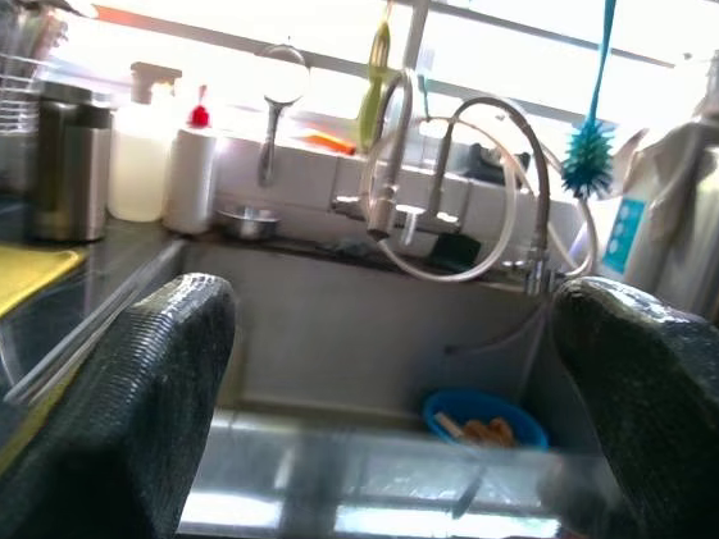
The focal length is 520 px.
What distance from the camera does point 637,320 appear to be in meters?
0.08

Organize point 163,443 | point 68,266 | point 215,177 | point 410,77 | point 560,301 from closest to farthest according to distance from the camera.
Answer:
point 163,443 → point 560,301 → point 68,266 → point 410,77 → point 215,177

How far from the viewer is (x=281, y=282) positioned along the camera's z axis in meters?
0.69

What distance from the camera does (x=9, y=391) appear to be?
10.25 inches

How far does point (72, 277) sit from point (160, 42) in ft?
1.28

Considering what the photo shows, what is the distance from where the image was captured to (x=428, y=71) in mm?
747

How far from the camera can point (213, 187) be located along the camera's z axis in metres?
0.65

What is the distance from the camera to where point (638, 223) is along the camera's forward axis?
0.71 meters

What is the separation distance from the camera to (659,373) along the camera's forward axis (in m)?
0.07

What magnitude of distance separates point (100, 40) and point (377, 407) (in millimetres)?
629

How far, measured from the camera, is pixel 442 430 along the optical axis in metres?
0.69

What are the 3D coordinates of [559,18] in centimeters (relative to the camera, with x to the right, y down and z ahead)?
(30.8, -38.6, 76.7)

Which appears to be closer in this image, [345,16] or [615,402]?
[615,402]

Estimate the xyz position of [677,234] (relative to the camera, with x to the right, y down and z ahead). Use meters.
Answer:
(0.409, -0.045, 0.646)

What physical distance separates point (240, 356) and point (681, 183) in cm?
62.3

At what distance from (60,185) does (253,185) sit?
0.26m

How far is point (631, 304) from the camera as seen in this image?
0.266 ft

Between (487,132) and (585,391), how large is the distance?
2.181ft

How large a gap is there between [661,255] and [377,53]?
0.47m

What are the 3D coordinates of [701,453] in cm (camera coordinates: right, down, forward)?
(4.2, 2.2, 6.2)

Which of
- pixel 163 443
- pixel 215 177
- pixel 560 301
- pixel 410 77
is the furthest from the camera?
pixel 215 177

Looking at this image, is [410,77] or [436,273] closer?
[410,77]

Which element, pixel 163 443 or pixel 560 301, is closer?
pixel 163 443
